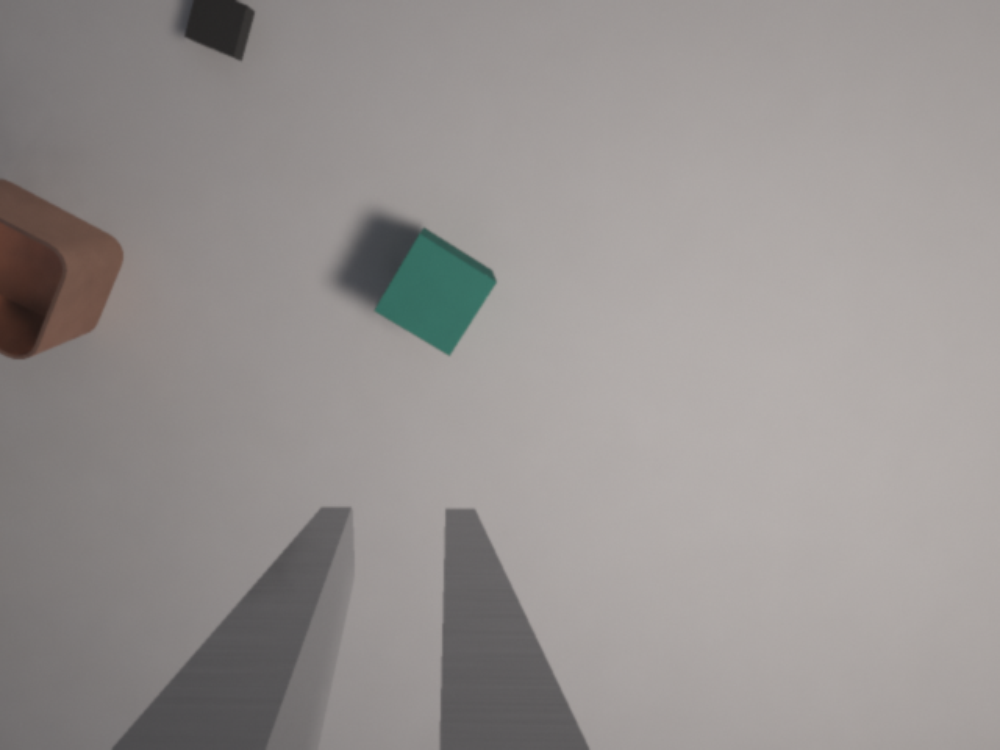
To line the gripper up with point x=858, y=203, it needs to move 11.0 inches to the right.
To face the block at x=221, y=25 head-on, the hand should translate 5.0 inches to the left and 6.1 inches up.
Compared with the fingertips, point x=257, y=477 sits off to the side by 5.4 inches to the left.
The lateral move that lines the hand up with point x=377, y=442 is 1.8 inches to the left.
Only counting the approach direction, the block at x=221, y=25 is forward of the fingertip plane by 12.4 inches.
